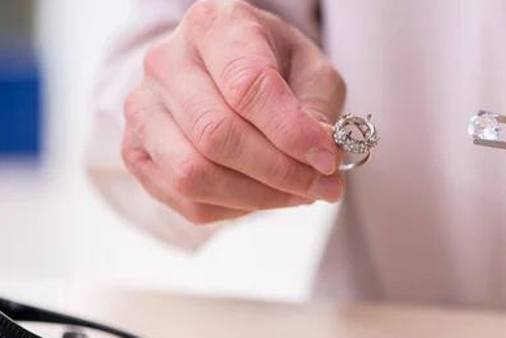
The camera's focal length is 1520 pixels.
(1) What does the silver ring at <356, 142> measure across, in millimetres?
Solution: 22 millimeters.
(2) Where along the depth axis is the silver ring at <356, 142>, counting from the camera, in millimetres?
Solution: 657 millimeters.
